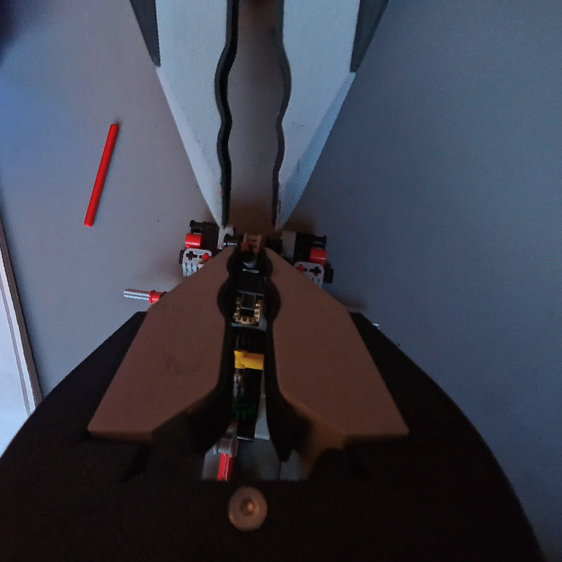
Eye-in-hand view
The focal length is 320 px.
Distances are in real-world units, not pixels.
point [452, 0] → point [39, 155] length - 26.2 centimetres
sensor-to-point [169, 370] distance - 7.5 centimetres
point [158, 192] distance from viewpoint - 18.8 centimetres
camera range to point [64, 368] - 18.0 centimetres
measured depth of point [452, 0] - 20.0 centimetres
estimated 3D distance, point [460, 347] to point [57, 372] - 23.1 centimetres
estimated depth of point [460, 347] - 18.8 centimetres
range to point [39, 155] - 18.7 centimetres
